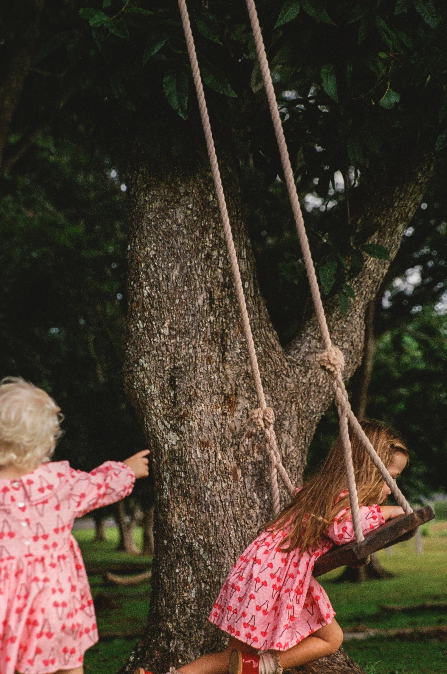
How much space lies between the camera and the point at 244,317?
411cm

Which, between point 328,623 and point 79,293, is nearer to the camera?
point 328,623

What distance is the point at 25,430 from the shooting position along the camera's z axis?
287 centimetres

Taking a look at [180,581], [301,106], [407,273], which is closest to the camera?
[180,581]

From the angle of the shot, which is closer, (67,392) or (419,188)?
(419,188)

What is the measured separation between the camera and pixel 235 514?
14.6 feet

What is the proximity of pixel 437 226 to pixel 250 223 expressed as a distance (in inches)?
355

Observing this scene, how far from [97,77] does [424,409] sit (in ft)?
47.7

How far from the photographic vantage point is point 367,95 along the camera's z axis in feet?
15.0

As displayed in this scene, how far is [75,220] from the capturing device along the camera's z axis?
16.5 meters

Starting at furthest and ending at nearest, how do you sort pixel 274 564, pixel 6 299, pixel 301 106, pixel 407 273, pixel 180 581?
pixel 407 273 > pixel 6 299 > pixel 301 106 > pixel 180 581 > pixel 274 564

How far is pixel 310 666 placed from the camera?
15.5ft

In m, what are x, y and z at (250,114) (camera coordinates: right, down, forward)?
(0.18, -1.52, 5.47)

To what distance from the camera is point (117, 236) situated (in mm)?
16579

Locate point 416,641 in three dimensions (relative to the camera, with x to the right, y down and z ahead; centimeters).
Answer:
(223, 351, 888)

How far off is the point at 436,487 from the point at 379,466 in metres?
16.0

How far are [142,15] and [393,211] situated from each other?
6.40 feet

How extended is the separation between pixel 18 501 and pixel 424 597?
12347mm

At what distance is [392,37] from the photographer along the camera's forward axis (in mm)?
4251

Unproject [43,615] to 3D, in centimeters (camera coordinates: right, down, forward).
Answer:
(-64, 99, 278)

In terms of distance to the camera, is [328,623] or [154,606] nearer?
[328,623]

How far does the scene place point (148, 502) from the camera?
19802 millimetres

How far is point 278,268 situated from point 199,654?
2973 mm
